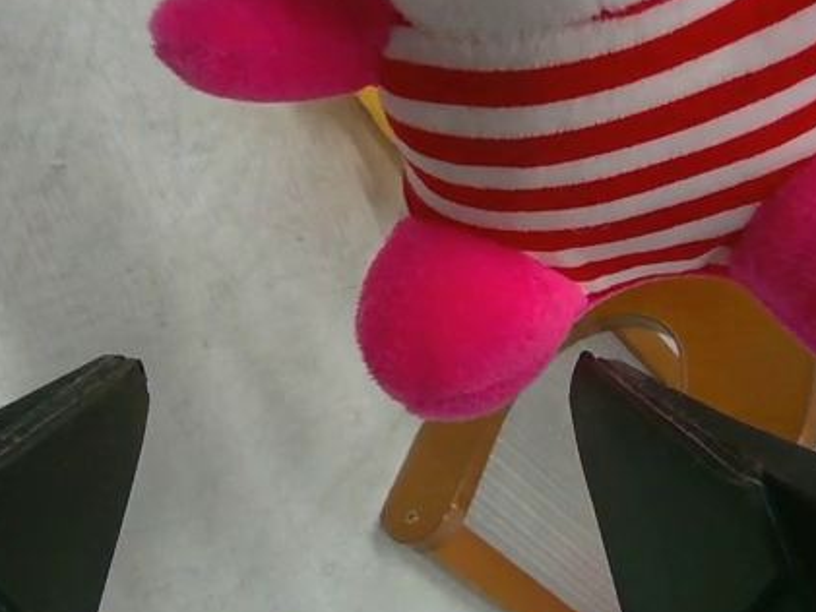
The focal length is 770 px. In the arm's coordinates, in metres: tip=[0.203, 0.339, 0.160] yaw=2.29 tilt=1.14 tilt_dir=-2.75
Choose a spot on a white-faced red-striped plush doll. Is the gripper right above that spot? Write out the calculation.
White-faced red-striped plush doll: at (605, 6)
Spot straight below the gripper: (343, 362)
Gap right in the image ≈ -0.007 m (as if seen from straight overhead; perspective puts the point's pixel right of the landing spot)
Gap up in the image ≈ 0.042 m
Image right, in the arm's axes = (cos(yaw), sin(yaw)) = (cos(2.29), sin(2.29)) = (-0.659, 0.752)
Image up, in the arm's axes = (-sin(yaw), cos(yaw)) = (-0.752, -0.659)
Move = gap right × image right + gap up × image up = -0.007 × (-0.659, 0.752) + 0.042 × (-0.752, -0.659) = (-0.027, -0.033) m
New position = tip + move = (0.203, 0.339) + (-0.027, -0.033) = (0.176, 0.306) m
Length of the move = √((-0.027)² + (-0.033)²) = 0.043 m
Lined up (within 0.02 m)? 0.043 ≥ 0.02, so no
